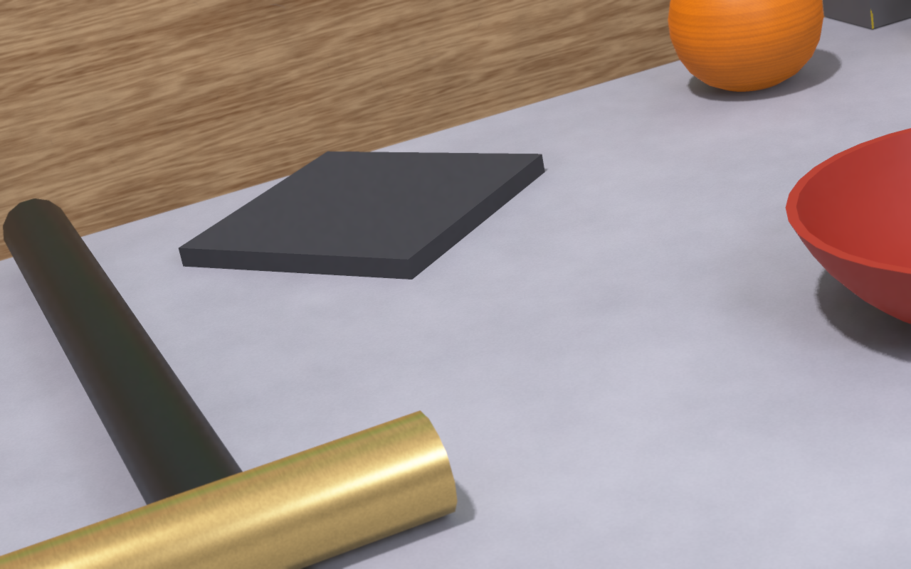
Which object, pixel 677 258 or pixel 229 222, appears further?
pixel 229 222

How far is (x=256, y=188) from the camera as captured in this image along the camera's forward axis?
69.4cm

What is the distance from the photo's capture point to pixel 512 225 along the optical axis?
0.604 metres

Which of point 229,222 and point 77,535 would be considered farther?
point 229,222

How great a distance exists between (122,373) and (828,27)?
16.01 inches

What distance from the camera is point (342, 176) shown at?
2.183 feet

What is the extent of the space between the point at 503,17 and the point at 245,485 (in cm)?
72.7

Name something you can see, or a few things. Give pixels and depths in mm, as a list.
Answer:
- tile (365, 213): 620 mm

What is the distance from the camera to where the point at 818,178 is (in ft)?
1.651

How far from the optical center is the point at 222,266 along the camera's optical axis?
2.018 ft

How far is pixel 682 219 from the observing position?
58.1 centimetres

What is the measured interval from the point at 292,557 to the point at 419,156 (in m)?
0.291

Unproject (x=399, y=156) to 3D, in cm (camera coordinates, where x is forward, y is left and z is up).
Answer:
(67.6, 2.2, 5.1)

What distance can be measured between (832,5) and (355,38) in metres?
0.373

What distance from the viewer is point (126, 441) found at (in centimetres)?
45.2

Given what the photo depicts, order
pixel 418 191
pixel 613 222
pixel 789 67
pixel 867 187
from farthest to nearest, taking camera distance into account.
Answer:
pixel 789 67
pixel 418 191
pixel 613 222
pixel 867 187

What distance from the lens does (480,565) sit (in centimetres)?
40.2

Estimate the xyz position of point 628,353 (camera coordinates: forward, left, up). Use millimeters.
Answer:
(492, -50, -20)
